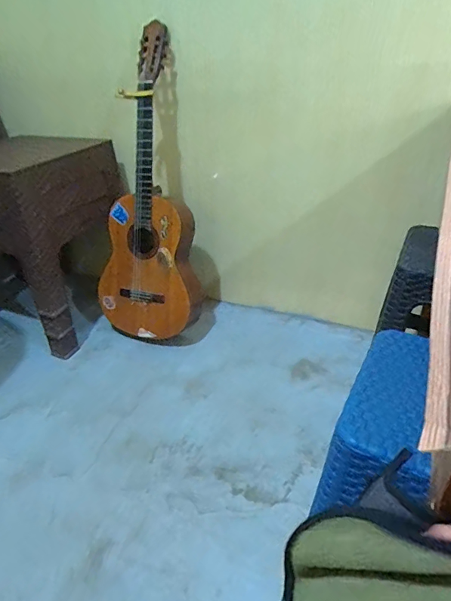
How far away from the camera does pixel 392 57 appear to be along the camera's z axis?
1.265 m

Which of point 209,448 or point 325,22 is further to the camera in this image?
point 325,22

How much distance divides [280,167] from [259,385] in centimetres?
81.4

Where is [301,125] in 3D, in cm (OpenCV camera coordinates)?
(27.8, -63.6, 155.2)

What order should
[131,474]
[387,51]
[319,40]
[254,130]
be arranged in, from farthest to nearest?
[254,130] > [319,40] > [387,51] > [131,474]

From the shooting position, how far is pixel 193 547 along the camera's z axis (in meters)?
0.894

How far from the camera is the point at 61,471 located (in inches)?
40.75

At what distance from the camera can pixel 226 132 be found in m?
1.552

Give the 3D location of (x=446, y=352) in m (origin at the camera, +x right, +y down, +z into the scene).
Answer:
(0.124, 0.030, 0.239)

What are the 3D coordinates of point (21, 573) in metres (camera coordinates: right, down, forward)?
(-0.414, 0.555, 0.856)

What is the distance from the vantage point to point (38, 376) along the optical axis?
135.2 centimetres

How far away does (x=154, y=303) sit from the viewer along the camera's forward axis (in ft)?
4.797

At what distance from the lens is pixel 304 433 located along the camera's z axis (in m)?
1.131

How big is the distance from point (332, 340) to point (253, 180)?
0.661 metres

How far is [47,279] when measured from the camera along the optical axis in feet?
5.650

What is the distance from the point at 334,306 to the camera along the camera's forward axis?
63.45 inches

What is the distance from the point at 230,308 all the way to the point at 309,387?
51.0 cm

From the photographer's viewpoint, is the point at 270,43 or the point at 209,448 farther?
the point at 270,43

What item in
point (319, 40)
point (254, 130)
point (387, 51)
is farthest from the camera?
point (254, 130)

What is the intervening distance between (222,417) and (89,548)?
445 millimetres

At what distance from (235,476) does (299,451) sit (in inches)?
7.12

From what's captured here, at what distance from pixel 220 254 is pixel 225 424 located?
29.04 inches

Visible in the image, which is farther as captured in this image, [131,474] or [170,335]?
[170,335]
